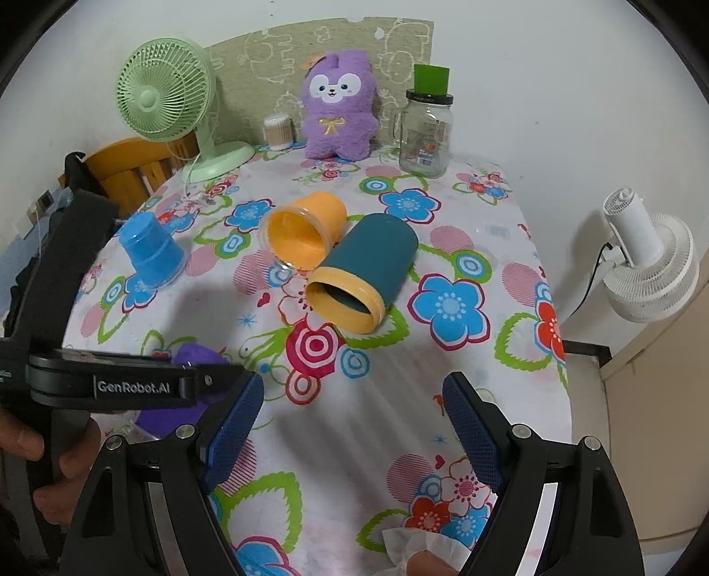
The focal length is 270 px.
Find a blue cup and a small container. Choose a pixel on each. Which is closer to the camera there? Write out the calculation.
Blue cup: pixel (156, 257), depth ~ 24.7 cm
Small container: pixel (301, 231), depth ~ 29.3 cm
Compare the depths: 24.7 < 29.3
Closer: blue cup
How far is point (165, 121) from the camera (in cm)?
30.5
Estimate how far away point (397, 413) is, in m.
0.19
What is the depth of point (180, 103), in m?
0.29
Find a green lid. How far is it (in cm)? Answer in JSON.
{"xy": [429, 79], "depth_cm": 27.5}
